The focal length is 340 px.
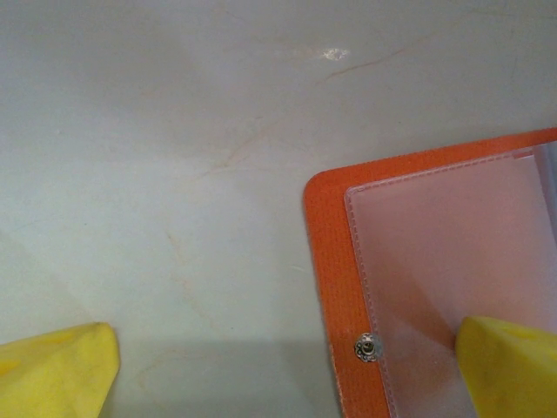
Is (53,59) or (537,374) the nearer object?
(537,374)

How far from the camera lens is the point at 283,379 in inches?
3.80

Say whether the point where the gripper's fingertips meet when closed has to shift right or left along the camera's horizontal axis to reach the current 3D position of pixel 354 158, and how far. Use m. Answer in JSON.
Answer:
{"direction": "right", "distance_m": 0.021}

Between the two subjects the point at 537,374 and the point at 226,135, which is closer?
the point at 537,374

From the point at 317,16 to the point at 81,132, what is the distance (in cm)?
7.6

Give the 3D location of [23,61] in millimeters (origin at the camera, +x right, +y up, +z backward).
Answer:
(-70, 40, -93)

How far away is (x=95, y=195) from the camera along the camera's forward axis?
94 millimetres

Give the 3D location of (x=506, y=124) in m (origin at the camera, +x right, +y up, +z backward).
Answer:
(0.070, 0.026, -0.105)

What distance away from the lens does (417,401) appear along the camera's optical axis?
99 mm

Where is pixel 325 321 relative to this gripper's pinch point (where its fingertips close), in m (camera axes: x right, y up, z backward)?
(0.012, 0.002, -0.005)

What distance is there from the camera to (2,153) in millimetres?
92

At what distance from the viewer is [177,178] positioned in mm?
96

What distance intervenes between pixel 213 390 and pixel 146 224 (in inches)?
1.97

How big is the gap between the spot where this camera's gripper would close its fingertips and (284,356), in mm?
8

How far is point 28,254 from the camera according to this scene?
9.2 centimetres

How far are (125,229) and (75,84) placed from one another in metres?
0.04

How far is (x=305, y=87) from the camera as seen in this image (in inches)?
3.92

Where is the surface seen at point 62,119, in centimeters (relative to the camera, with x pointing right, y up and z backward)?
(-6.0, 2.5, -9.4)

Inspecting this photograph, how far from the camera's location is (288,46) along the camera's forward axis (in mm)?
100

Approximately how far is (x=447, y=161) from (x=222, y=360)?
88 mm

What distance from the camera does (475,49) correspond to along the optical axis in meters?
0.10

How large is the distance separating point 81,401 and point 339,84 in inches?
4.20

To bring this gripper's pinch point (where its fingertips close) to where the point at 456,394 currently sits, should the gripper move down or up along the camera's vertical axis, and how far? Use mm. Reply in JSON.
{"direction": "down", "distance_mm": 20}

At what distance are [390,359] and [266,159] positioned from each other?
0.07 meters
